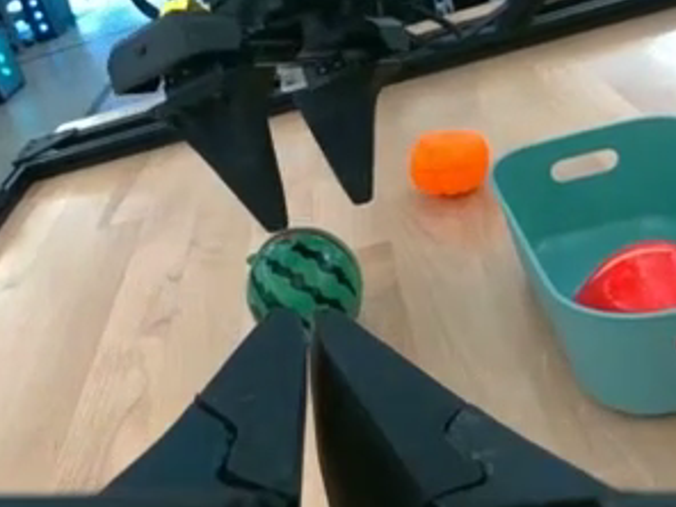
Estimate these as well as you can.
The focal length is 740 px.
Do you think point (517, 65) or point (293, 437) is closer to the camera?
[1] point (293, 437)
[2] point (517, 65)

1

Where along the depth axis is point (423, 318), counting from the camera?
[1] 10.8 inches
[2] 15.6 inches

2

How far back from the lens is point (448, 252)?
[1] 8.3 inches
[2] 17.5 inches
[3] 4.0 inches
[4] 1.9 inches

2

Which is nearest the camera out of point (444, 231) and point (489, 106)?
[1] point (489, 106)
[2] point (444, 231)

2

